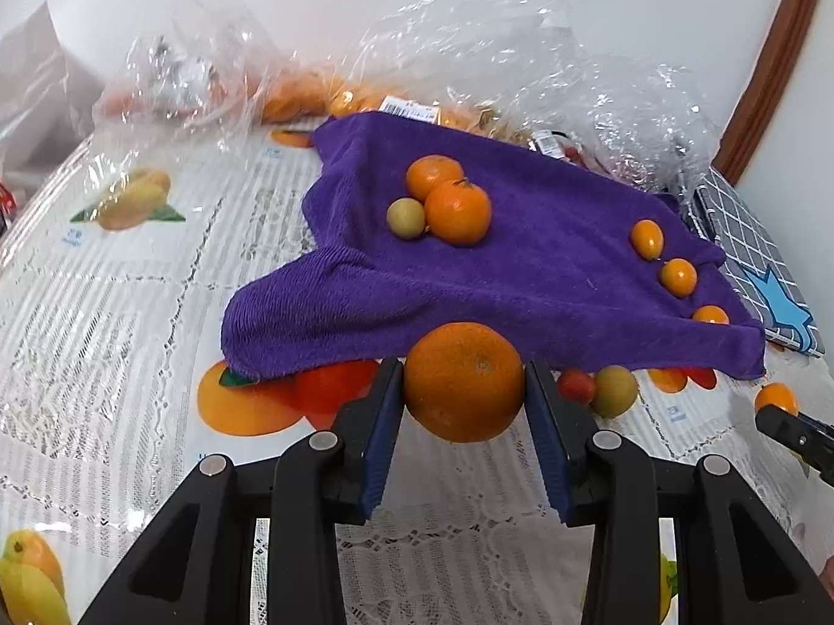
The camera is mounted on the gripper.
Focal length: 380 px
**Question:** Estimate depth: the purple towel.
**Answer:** ~25.5 cm

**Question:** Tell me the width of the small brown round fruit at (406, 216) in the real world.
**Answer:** ~2.3 cm

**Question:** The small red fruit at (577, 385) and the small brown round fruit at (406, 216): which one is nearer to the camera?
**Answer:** the small red fruit

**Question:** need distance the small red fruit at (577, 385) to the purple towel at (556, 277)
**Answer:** ~10.1 cm

